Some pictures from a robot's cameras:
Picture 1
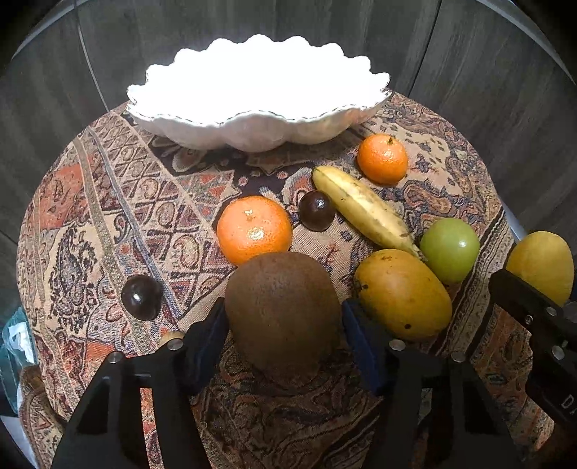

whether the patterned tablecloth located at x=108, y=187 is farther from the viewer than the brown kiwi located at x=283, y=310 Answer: yes
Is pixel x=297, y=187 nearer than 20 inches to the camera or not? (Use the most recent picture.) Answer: yes
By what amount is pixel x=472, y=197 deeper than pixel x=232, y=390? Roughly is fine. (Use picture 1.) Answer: 3 inches
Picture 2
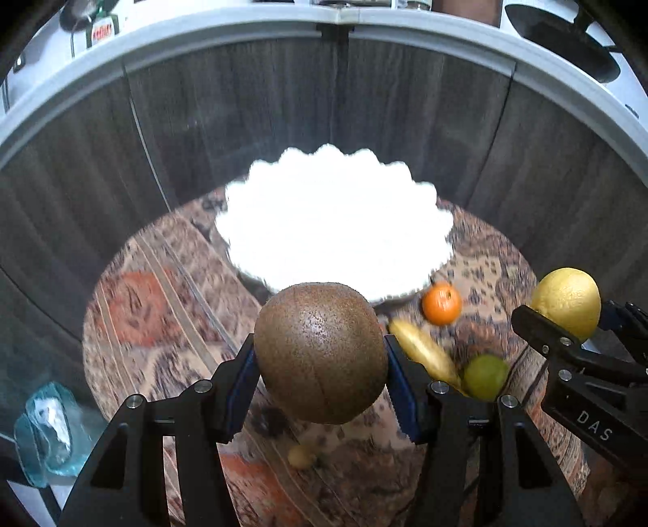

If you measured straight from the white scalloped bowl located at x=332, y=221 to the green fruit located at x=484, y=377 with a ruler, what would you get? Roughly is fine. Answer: 11 inches
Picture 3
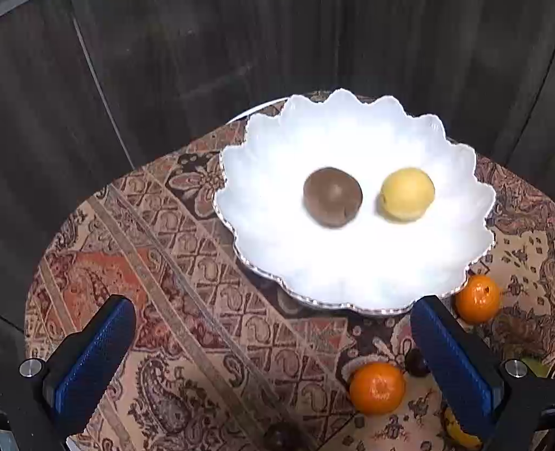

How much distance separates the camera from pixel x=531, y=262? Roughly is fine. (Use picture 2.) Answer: 14 inches
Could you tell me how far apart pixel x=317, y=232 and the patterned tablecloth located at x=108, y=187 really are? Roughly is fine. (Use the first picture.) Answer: 8 inches
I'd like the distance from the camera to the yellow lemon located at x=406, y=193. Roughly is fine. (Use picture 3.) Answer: 12 inches
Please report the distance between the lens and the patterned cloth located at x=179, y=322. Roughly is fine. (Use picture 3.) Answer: 12 inches
